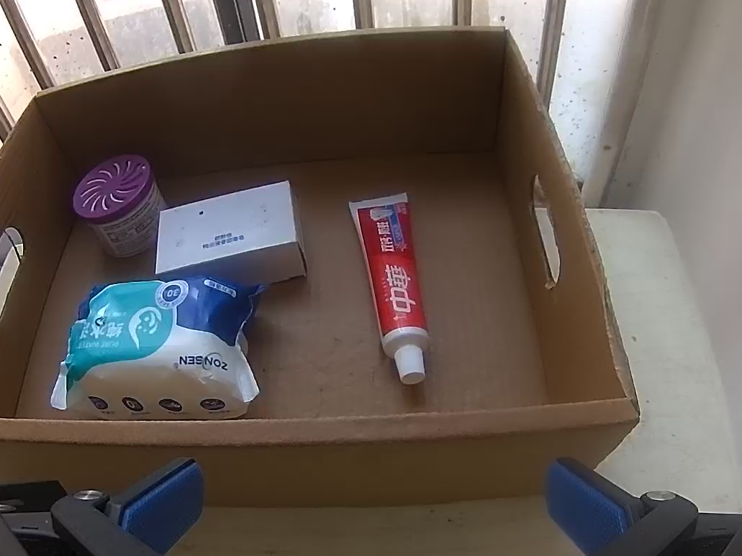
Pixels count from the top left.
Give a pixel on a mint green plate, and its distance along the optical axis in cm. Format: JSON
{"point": null, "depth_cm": null}
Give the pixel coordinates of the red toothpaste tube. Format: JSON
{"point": [394, 294]}
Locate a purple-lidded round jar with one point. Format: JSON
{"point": [120, 204]}
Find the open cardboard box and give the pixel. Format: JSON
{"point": [266, 456]}
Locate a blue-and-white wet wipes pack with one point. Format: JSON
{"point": [158, 348]}
